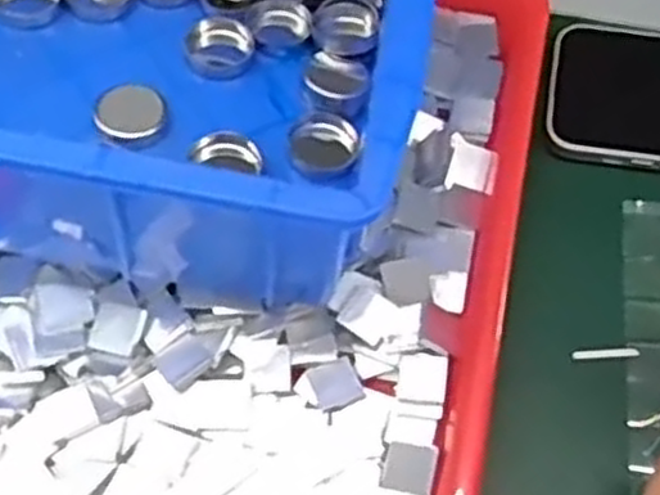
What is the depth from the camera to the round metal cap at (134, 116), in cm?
39.1
